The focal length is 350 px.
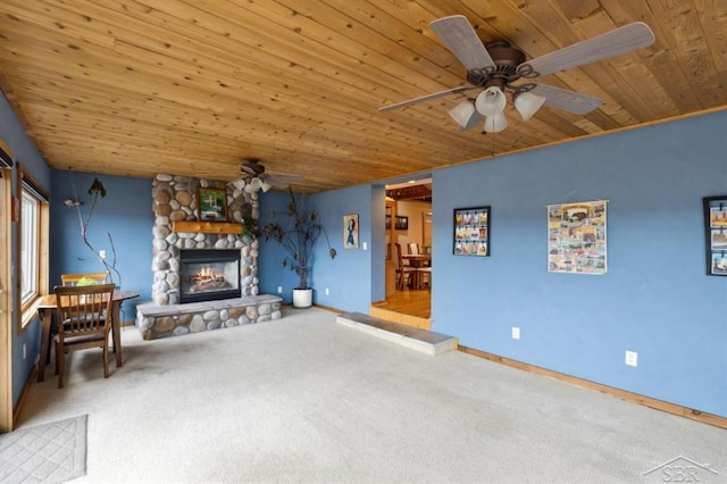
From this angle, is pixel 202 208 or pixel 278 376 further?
pixel 202 208

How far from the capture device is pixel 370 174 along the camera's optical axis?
5363mm

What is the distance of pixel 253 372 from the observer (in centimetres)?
365

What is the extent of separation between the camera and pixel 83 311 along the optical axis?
12.0 feet

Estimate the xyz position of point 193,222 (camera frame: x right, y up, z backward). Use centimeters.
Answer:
(-280, 33, -578)

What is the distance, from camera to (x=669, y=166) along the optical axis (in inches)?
114

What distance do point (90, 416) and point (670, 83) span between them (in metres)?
4.75

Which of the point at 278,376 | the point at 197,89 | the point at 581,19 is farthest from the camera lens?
the point at 278,376

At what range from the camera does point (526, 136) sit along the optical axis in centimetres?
339

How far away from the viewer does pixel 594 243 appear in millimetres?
3295

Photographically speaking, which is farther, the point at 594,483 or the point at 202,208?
the point at 202,208

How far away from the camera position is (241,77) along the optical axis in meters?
2.24

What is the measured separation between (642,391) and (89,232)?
7075 mm

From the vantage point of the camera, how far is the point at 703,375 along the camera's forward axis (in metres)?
2.74

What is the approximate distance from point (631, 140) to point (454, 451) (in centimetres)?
299

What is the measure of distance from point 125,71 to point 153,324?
3.77 m

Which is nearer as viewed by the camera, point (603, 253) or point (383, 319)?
point (603, 253)

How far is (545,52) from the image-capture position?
76.5 inches

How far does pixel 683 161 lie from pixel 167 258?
645cm

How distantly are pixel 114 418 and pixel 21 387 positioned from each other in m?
1.00

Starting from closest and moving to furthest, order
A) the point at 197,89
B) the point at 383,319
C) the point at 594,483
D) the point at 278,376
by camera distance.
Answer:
the point at 594,483 < the point at 197,89 < the point at 278,376 < the point at 383,319

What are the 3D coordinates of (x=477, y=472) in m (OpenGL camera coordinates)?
(0.68, -1.36, -2.07)

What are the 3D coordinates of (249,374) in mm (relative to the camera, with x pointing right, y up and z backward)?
(-1169, -1355, -3586)
